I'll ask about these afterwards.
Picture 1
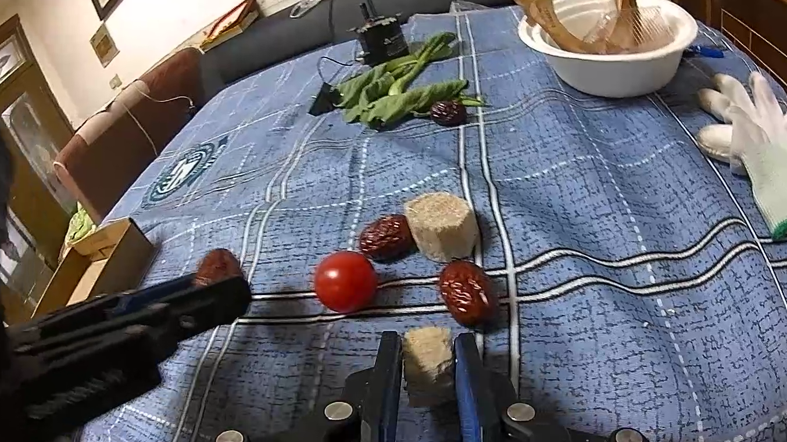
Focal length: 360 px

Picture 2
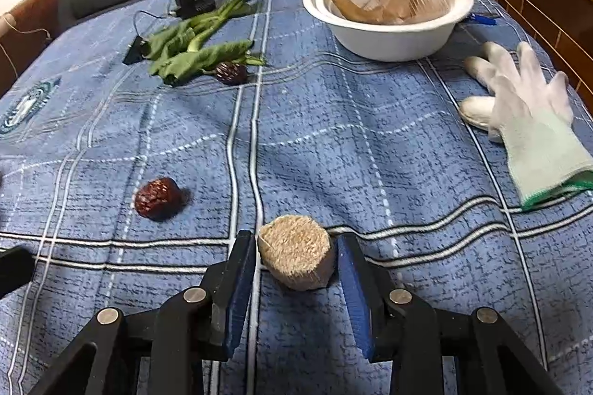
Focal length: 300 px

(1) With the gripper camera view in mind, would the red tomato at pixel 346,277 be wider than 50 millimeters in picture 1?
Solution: No.
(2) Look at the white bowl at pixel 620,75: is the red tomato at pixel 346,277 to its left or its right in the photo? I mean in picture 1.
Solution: left
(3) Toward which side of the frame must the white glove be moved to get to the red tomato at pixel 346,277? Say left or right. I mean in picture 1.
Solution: left
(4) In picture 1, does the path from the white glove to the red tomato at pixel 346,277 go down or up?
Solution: down
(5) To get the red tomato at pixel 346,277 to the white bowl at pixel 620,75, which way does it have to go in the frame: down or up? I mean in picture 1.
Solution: up
